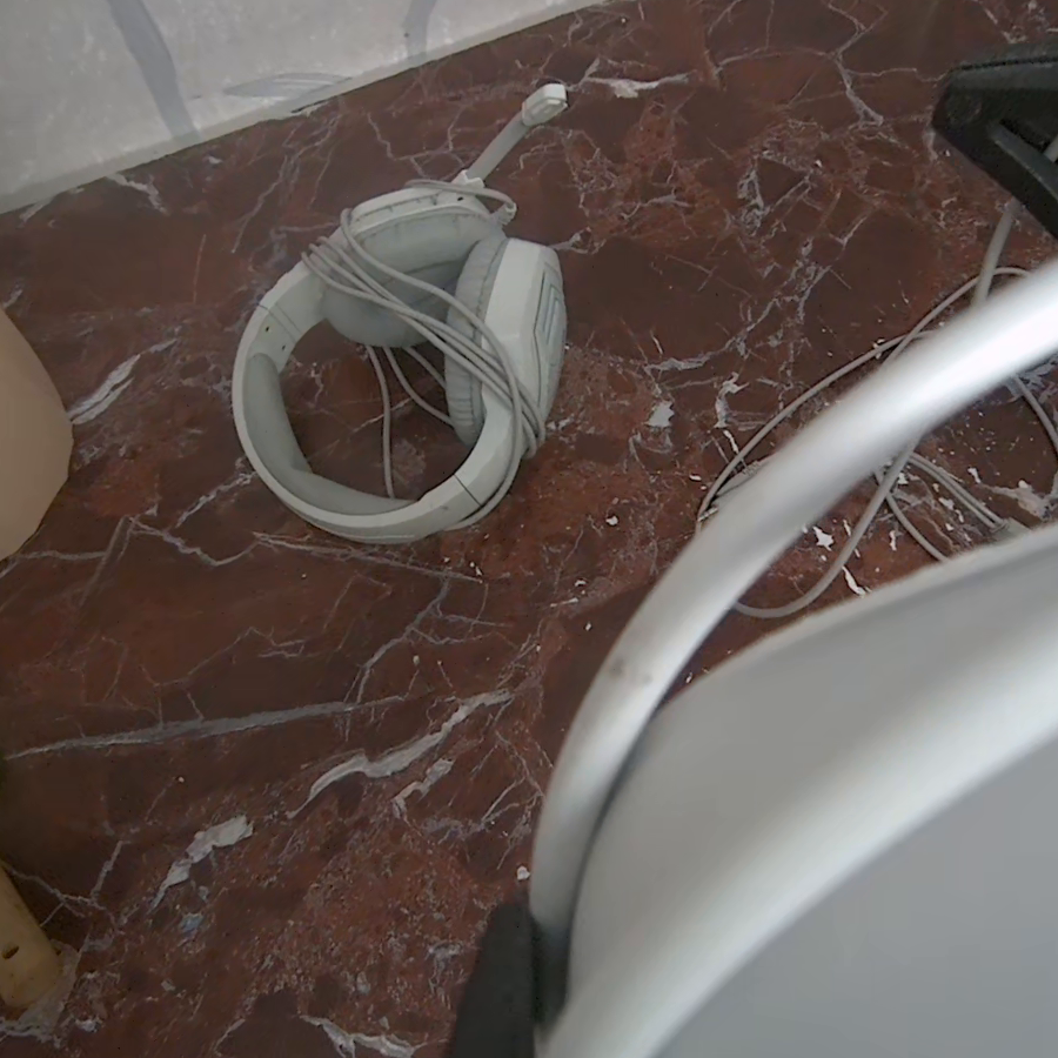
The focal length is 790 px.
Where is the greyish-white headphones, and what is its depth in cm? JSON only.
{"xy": [416, 276], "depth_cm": 45.4}
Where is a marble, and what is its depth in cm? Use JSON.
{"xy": [267, 712], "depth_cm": 43.1}
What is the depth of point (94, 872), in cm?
39.7
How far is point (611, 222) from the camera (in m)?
0.583
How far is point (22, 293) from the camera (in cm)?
55.3
